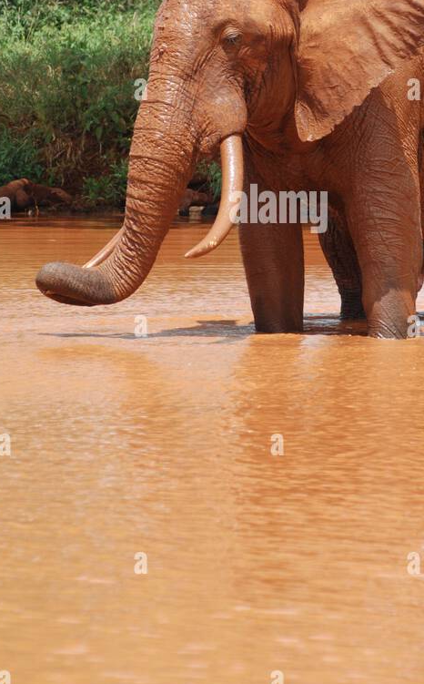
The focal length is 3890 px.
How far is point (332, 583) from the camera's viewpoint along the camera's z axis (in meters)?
9.43

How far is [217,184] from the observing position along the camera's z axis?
1395 inches

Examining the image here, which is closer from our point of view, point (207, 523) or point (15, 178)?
point (207, 523)

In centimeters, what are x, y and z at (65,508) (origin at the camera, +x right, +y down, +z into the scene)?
(-41, 47, 1094)

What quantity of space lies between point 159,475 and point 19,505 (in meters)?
0.93

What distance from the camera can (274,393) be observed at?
49.4ft

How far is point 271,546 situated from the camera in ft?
33.4

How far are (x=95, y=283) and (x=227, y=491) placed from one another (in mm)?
5896

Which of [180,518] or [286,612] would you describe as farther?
[180,518]

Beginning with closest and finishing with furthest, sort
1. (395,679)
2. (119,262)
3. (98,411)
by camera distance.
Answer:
(395,679)
(98,411)
(119,262)

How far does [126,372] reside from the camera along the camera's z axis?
52.7 feet

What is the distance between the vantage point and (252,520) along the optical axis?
1076 cm

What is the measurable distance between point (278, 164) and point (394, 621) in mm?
9101

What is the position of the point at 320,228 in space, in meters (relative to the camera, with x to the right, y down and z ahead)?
(0.53, -0.56, 18.99)

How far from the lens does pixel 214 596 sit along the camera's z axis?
919 centimetres

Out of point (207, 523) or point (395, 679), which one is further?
point (207, 523)

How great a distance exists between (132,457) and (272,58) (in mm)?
4836

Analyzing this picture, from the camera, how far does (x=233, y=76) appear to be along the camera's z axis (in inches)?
653

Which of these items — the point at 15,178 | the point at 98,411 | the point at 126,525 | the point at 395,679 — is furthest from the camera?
the point at 15,178

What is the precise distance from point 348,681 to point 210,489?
3.61m

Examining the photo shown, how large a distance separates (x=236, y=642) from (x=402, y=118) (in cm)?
941

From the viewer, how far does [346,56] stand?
17244 mm

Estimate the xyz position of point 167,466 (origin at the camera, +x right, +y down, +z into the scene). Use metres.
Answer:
(-0.14, 0.39, 12.11)
